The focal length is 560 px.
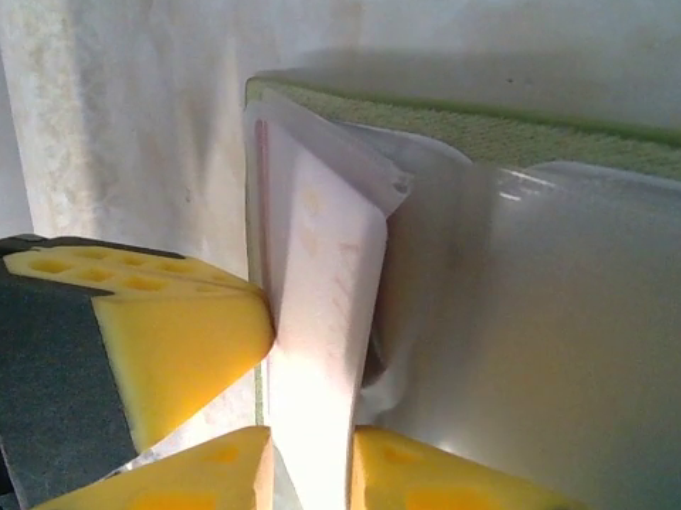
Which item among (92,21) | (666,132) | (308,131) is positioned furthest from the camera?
(92,21)

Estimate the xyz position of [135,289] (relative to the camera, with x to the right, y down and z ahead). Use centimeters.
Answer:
(-4.5, 0.8, 12.0)

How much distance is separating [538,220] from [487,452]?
0.144 ft

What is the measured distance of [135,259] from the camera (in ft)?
0.485

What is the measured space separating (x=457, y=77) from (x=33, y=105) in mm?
382

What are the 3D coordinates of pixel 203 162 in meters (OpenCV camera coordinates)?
(-0.043, -0.029, 0.172)

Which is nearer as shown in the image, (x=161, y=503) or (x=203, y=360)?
(x=161, y=503)

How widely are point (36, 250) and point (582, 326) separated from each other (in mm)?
129

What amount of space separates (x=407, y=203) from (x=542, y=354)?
1.37 inches

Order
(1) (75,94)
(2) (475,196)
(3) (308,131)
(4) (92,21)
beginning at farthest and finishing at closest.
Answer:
1. (1) (75,94)
2. (4) (92,21)
3. (3) (308,131)
4. (2) (475,196)

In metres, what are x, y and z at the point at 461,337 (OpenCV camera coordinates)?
(0.021, 0.014, 0.099)

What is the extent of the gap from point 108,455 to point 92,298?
1.36 inches

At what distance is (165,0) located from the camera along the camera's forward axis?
17.1cm

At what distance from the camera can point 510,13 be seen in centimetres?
8.0

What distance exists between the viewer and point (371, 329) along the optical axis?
0.119 metres

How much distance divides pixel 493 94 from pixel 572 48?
13mm

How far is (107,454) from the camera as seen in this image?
116mm

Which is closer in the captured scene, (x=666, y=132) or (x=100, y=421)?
(x=666, y=132)

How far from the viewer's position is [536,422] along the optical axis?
9.0cm

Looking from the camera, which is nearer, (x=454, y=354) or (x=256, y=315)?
(x=454, y=354)

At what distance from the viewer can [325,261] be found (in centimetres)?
10.8

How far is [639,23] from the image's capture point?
67mm

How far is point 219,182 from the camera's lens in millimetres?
166
